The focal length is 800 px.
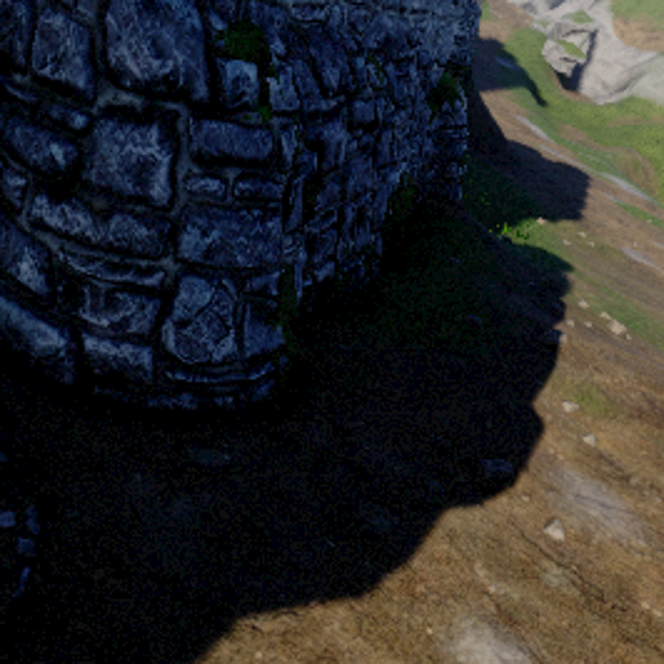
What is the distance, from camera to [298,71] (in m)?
7.87

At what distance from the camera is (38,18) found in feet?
21.9

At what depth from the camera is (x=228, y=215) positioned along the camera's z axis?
6578 millimetres

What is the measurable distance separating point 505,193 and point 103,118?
2182cm

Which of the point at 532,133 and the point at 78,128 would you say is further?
the point at 532,133

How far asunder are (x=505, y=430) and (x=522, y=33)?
71972mm

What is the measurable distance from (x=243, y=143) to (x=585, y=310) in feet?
31.1

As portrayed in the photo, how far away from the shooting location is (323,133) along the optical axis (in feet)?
27.3

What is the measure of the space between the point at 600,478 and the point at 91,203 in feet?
17.3

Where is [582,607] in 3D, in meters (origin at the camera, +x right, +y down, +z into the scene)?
(1.99, 2.19, 5.87)

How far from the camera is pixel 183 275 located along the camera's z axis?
6.48 meters

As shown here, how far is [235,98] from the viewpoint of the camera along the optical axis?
6524 mm

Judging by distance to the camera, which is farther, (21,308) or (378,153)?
(378,153)

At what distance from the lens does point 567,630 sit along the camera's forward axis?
220 inches

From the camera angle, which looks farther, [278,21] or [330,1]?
[330,1]

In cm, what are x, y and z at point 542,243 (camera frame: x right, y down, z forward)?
(581, -229, 2152)

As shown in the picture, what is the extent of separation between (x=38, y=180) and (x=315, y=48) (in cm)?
319

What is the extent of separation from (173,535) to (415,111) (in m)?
9.41

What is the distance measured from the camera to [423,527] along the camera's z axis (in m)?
6.14

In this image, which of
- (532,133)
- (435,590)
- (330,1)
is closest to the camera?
(435,590)

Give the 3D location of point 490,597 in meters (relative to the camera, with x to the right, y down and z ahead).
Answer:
(1.20, 1.99, 5.64)

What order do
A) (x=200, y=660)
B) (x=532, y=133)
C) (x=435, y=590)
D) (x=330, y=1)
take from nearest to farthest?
1. (x=200, y=660)
2. (x=435, y=590)
3. (x=330, y=1)
4. (x=532, y=133)

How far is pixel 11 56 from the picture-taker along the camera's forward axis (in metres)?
6.80
